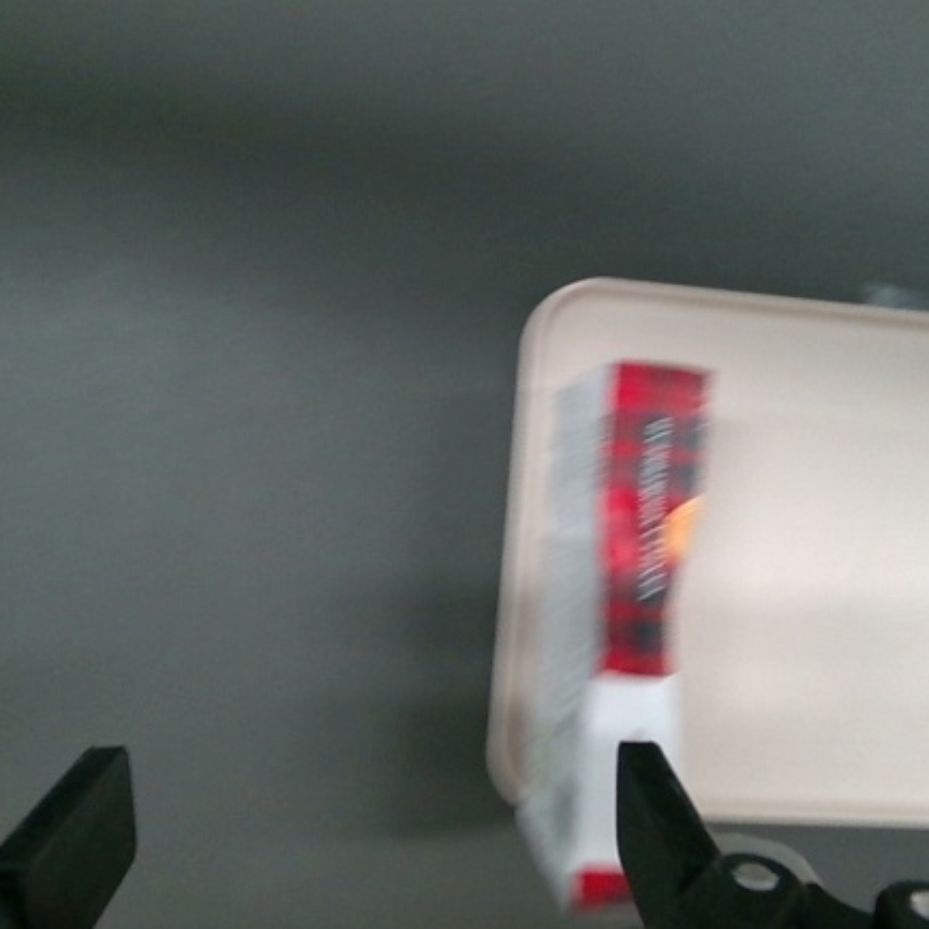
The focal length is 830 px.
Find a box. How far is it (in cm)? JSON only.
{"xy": [649, 516], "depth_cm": 32.7}
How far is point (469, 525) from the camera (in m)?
0.41
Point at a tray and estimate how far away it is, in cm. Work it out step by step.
Pixel: (855, 604)
Edge pixels: (795, 821), (837, 305)
Span in pixels = sqrt((837 - 795)**2 + (821 - 305)**2) = 518 px
Physical span ~ 27.1 cm
Distance from the camera = focal length * physical span / span in pixels = 830 * 27.1 / 518 = 43.4 cm
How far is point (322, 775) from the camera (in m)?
0.41
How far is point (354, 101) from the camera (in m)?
0.40
